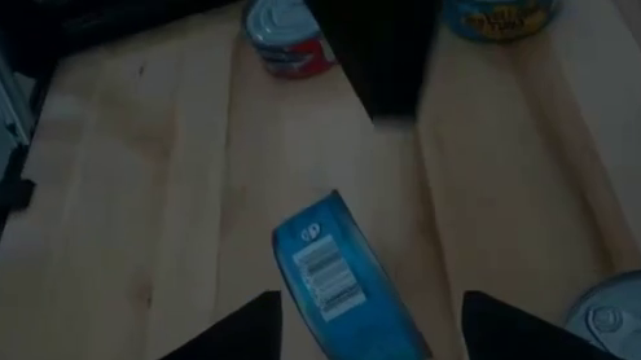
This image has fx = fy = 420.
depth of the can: 6 inches
